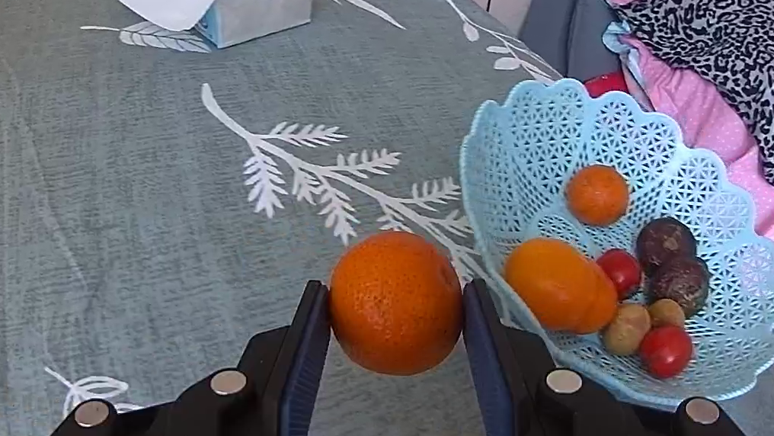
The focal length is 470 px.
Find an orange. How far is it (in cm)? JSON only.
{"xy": [398, 303], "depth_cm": 10.9}
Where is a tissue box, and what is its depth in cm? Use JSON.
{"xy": [257, 14], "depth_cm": 31.6}
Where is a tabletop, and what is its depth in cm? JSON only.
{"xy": [59, 219], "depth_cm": 18.3}
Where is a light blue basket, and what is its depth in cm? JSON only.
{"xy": [554, 120], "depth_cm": 29.2}
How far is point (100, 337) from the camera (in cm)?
15.5
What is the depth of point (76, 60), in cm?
25.6
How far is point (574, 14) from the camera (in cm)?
138.1
